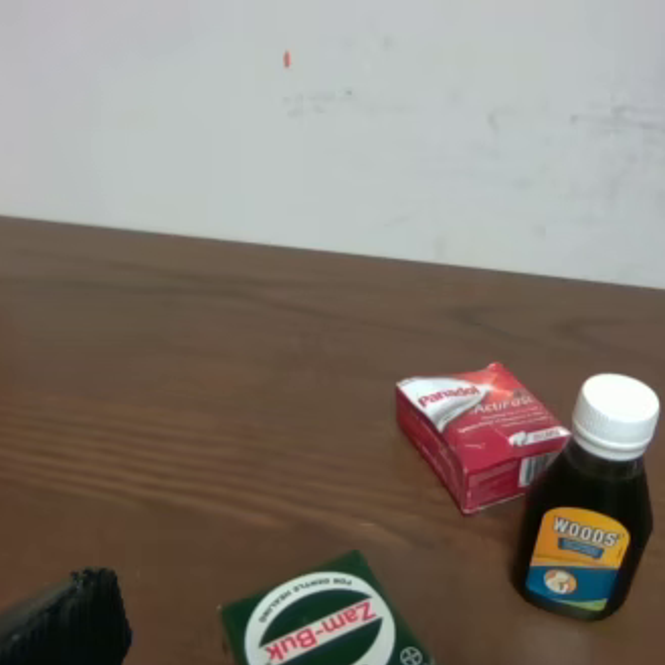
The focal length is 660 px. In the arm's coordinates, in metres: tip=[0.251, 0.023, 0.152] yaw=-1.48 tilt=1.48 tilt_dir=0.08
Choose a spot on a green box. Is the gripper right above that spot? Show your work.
Green box: pixel (328, 653)
Where the gripper would land: below the picture
Gap right in the picture ≈ -0.021 m
Gap up in the picture ≈ 0.086 m
Picture right, in the arm's axes = (cos(yaw), sin(yaw)) = (cos(-1.48), sin(-1.48)) = (0.091, -0.996)
Picture up, in the arm's axes = (-sin(yaw), cos(yaw)) = (0.996, 0.091)
Move = gap right × picture right + gap up × picture up = -0.021 × (0.091, -0.996) + 0.086 × (0.996, 0.091) = (0.084, 0.029) m
Goal = tip + move = (0.251, 0.023) + (0.084, 0.029) = (0.335, 0.052) m
Distance to move = √(0.084² + 0.029²) = 0.089 m
Lined up (within 0.02 m)? 0.089 ≥ 0.02, so no
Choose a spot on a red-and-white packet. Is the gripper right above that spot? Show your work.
Red-and-white packet: pixel (486, 433)
Where the gripper would land: below the picture
Gap right in the picture ≈ 0.045 m
Gap up in the picture ≈ 0.211 m
Picture right, in the arm's axes = (cos(yaw), sin(yaw)) = (cos(-1.48), sin(-1.48)) = (0.091, -0.996)
Picture up, in the arm's axes = (-sin(yaw), cos(yaw)) = (0.996, 0.091)
Move = gap right × picture right + gap up × picture up = 0.045 × (0.091, -0.996) + 0.211 × (0.996, 0.091) = (0.214, -0.026) m
Goal = tip + move = (0.251, 0.023) + (0.214, -0.026) = (0.465, -0.003) m
Distance to move = √(0.214² + (-0.026)²) = 0.216 m
Lined up (within 0.02 m)? 0.216 ≥ 0.02, so no
